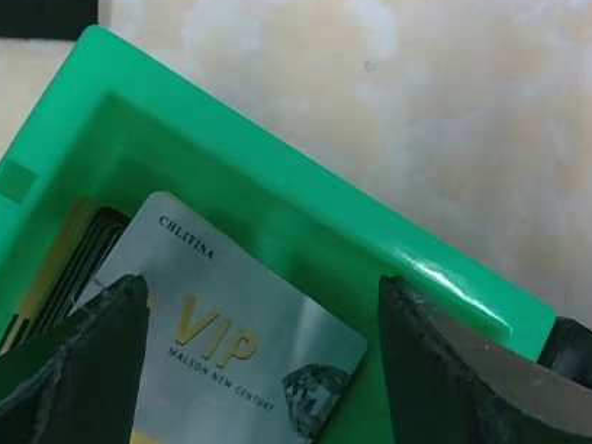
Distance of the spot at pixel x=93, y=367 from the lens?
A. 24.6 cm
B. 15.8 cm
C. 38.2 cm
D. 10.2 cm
D
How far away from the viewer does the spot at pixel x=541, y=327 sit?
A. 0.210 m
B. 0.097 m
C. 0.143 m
C
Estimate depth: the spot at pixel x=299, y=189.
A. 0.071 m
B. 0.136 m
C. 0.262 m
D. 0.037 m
B
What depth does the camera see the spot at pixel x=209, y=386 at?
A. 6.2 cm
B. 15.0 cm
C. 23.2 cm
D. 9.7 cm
B
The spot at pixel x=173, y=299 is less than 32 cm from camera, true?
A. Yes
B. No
A
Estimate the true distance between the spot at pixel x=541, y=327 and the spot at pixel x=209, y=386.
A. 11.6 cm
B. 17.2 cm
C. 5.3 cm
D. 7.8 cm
D
